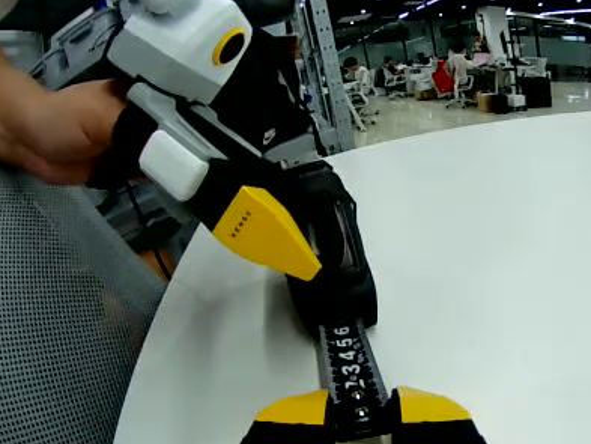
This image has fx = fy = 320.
The nearer to the camera, of the spot at (x=420, y=209) and the spot at (x=136, y=324), is the spot at (x=136, y=324).
The spot at (x=463, y=352) appears at a camera distance of 132 millimetres.
The spot at (x=399, y=98) has a depth from the camera of 5297 millimetres.
The nearer to the camera, of the spot at (x=569, y=151) and the spot at (x=433, y=21), is the spot at (x=569, y=151).
From where the picture was taken, the spot at (x=530, y=367) is about 107 millimetres away.
